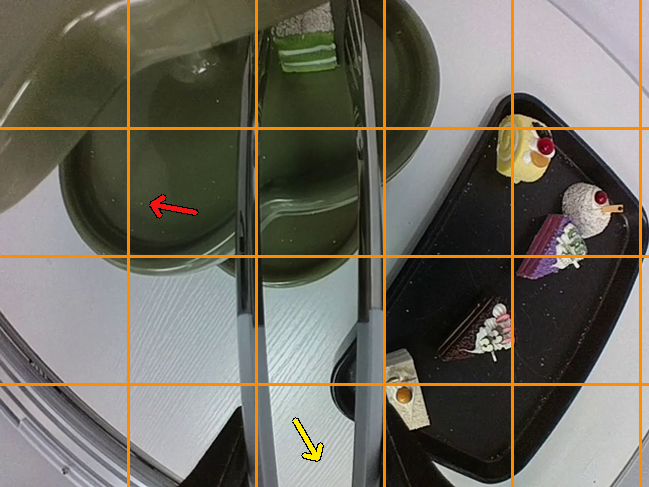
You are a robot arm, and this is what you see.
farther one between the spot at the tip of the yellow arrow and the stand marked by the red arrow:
the spot at the tip of the yellow arrow
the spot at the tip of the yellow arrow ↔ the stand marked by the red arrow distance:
10.8 inches
